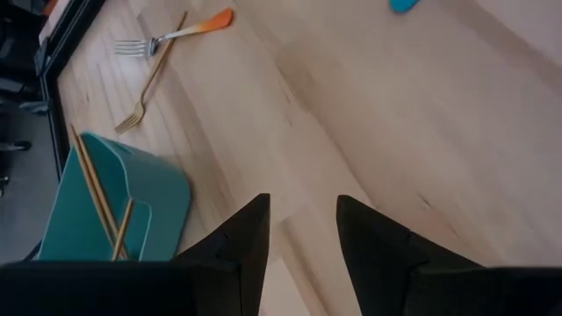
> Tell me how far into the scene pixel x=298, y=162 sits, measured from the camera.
25.1 cm
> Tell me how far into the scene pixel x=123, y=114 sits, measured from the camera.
41.7 cm
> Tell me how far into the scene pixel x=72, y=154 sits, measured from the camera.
31.7 cm
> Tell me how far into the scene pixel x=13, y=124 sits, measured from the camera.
312.9 cm
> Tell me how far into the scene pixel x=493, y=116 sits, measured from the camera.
18.1 cm
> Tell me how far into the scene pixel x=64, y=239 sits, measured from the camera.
33.5 cm
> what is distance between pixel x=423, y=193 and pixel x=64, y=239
38.9 cm
